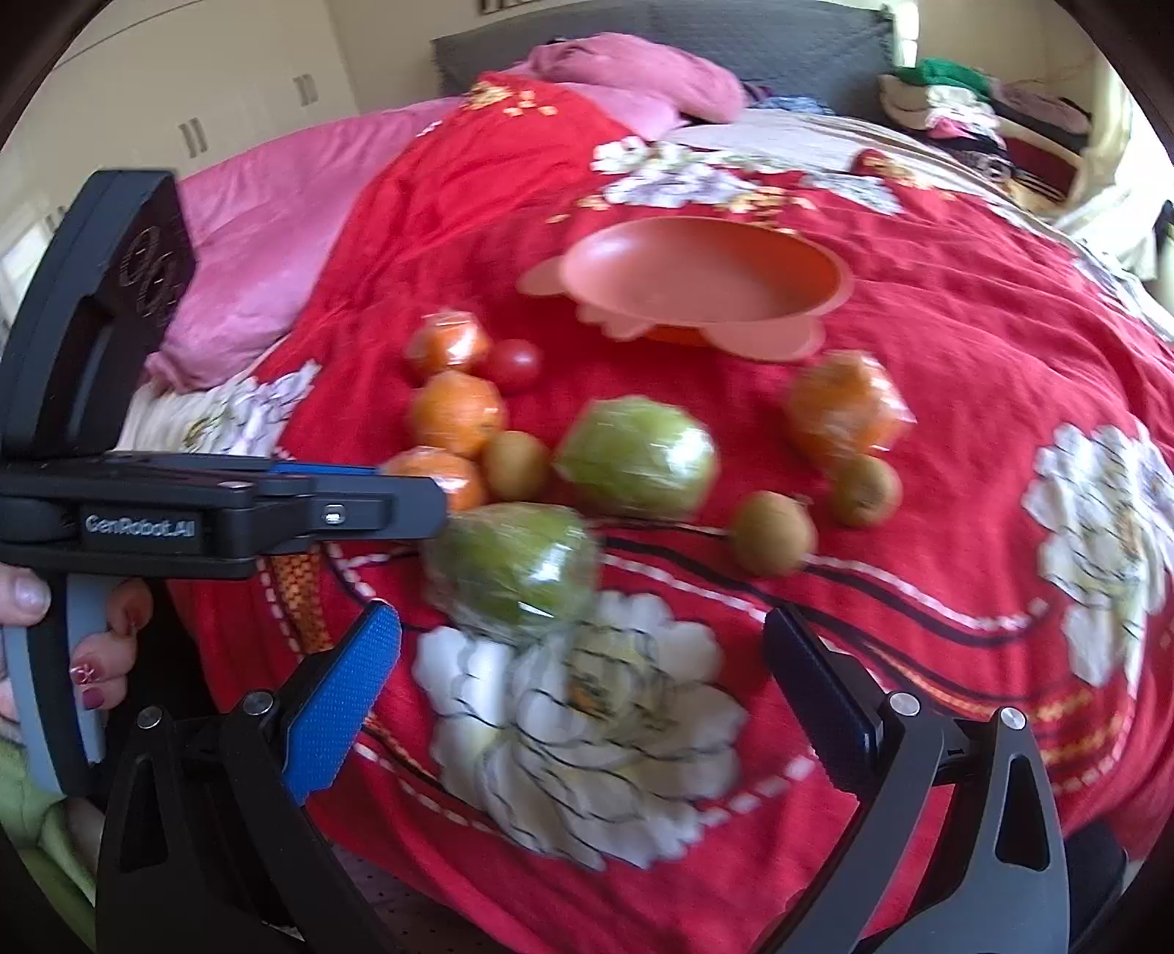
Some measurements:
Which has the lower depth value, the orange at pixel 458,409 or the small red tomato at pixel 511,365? The closer one is the orange.
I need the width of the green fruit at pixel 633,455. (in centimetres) Around 5.0 centimetres, I'd say.
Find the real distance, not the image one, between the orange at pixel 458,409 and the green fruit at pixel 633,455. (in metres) Looks like 0.074 metres.
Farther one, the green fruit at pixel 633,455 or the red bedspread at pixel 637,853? The green fruit is deeper.
